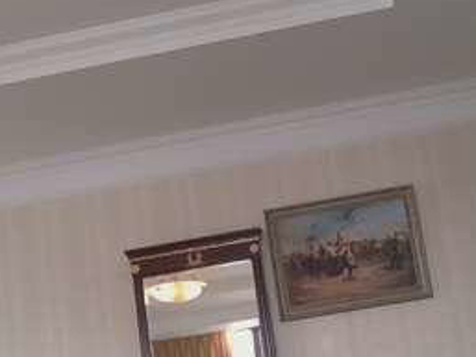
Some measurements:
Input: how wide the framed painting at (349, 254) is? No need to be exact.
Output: ~77 centimetres
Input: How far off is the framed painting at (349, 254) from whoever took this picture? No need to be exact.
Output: ~374 centimetres
